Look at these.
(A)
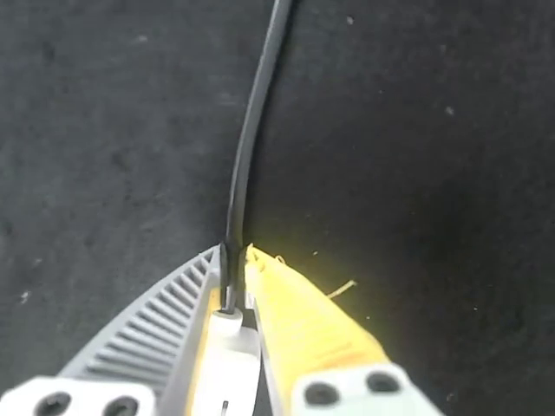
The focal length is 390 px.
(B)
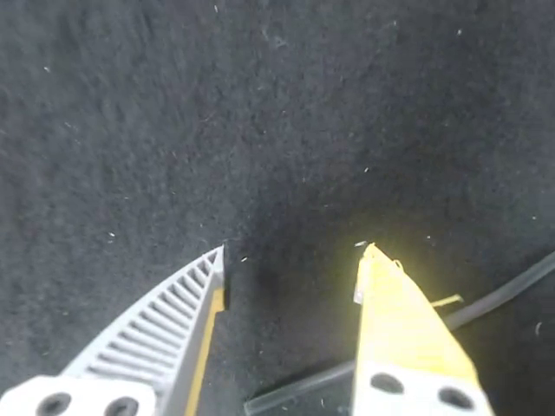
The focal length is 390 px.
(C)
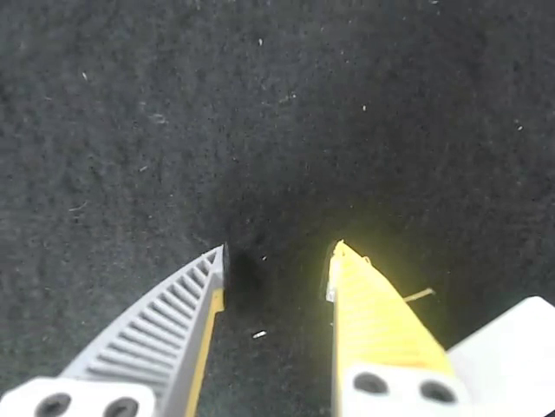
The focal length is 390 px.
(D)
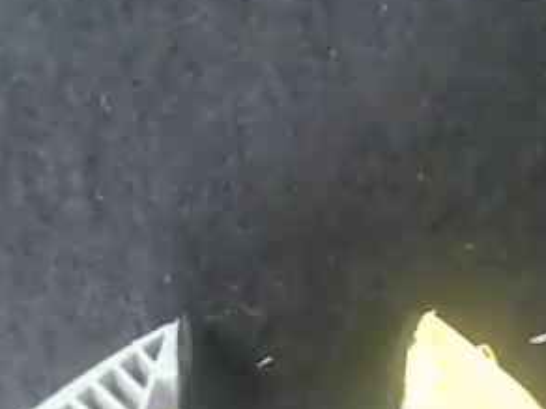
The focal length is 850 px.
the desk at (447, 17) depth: 11.6 cm
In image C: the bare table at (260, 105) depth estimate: 11.8 cm
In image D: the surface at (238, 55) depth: 11.6 cm
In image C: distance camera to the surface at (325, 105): 11.9 cm
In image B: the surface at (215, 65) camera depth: 13.4 cm
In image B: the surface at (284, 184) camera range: 13.4 cm
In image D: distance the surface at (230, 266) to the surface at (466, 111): 3.9 cm
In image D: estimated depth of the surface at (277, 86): 11.7 cm
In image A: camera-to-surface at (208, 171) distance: 11.3 cm
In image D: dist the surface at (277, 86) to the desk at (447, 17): 2.5 cm
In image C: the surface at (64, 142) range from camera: 11.5 cm
